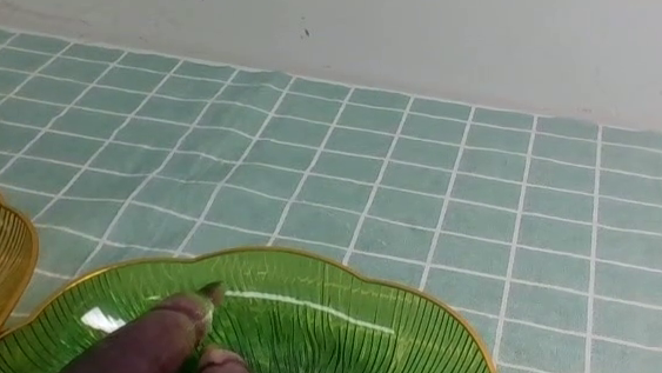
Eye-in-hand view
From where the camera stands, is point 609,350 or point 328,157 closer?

point 609,350

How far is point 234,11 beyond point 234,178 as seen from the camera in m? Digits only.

0.142

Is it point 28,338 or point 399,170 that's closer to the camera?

point 28,338

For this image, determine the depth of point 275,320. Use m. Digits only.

0.544

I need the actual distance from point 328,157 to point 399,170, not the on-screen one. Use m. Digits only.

0.050

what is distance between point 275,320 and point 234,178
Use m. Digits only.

0.180

